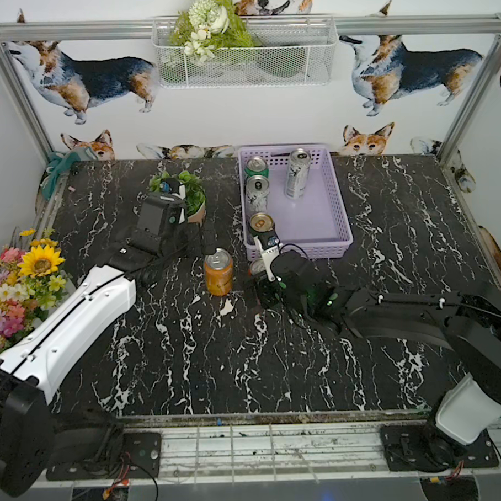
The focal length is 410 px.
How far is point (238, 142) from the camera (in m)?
1.236
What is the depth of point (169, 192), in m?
0.742
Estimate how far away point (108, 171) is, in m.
1.227
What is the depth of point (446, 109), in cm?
115.4
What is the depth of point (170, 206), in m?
0.635
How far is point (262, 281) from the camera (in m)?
0.796
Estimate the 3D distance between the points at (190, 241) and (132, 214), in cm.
41.7
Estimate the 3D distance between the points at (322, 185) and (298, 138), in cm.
16.5
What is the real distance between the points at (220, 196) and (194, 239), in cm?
42.2
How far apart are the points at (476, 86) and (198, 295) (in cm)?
89.2
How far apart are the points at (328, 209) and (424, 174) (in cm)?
32.6
